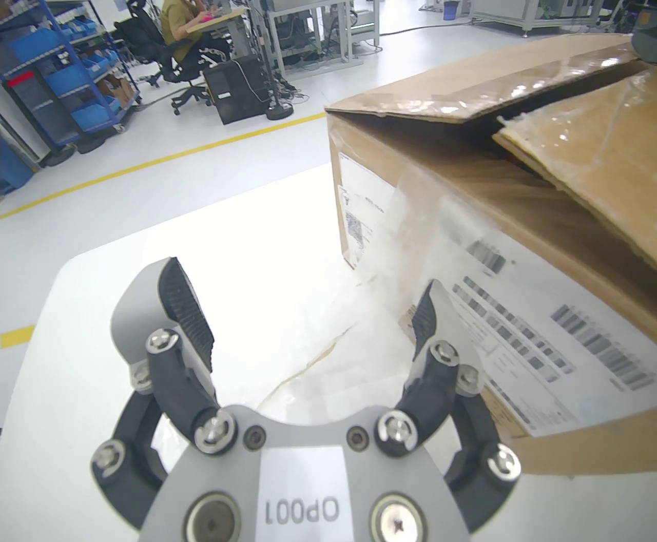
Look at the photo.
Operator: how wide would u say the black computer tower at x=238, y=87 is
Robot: The black computer tower at x=238, y=87: about 20.3 inches.
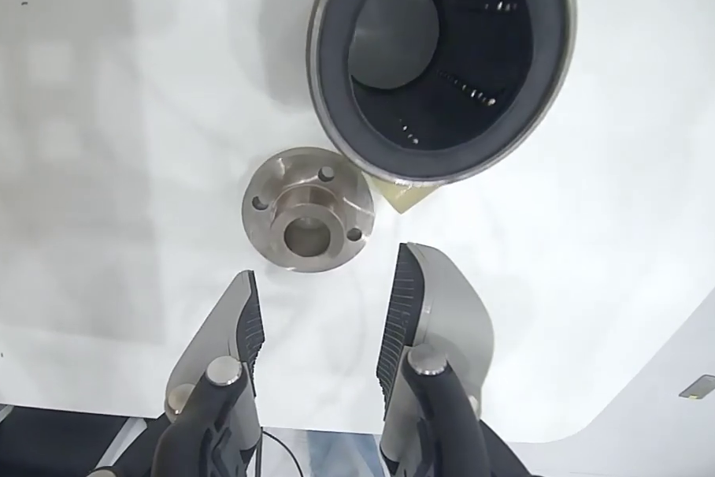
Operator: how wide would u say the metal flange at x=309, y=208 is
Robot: The metal flange at x=309, y=208: about 2.2 inches.
